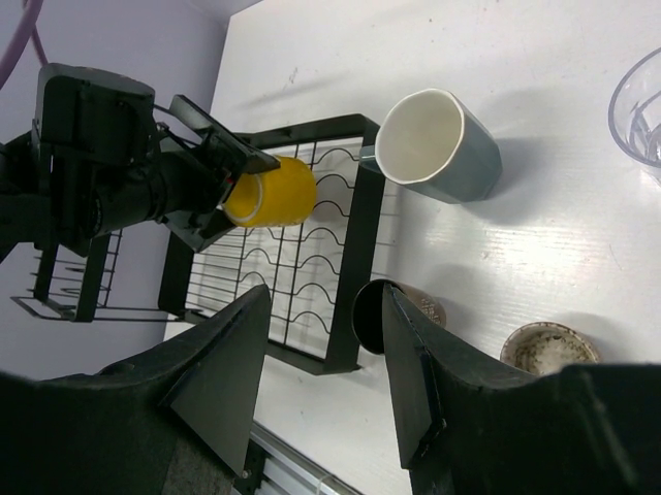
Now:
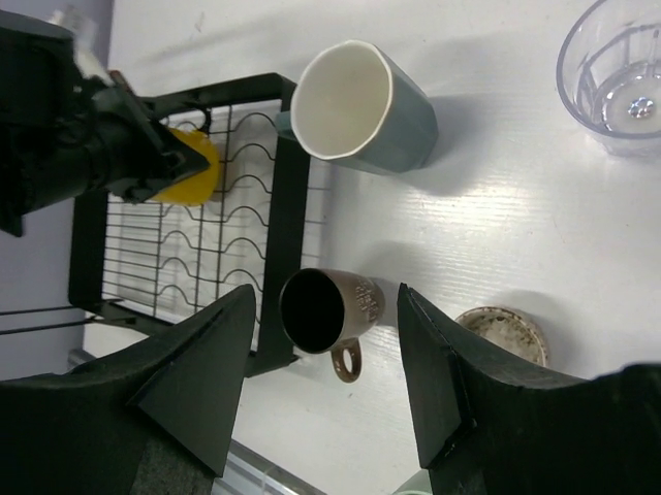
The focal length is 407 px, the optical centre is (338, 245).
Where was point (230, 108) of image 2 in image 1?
[315, 145]
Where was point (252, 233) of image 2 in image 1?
[327, 251]
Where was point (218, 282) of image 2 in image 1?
[292, 294]
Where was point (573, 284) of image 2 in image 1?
[629, 307]
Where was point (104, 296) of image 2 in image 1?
[187, 305]
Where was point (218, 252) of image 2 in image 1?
[294, 267]
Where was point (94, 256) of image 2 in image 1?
[182, 270]
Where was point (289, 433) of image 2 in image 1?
[346, 440]
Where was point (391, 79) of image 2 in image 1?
[463, 120]
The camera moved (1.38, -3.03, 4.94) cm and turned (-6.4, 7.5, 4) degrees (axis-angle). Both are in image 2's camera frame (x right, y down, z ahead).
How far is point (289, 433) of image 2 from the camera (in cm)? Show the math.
Same point in image 1: (346, 440)
Lens distortion: small
Corrected for the turn = (346, 440) rotated by (6.4, -7.5, -4) degrees = (305, 388)
Disparity in y = 388 - 433 = -45 px
Pixels from centre = 388 - 245 = 143 px
Depth = (focal length * move down - pixels from centre * move ahead) / disparity = (407 * (-3.03) - 143 * 4.94) / (-45) = (-1233.21 - 706.42) / (-45) = -1939.63 / (-45) = 43.1 cm
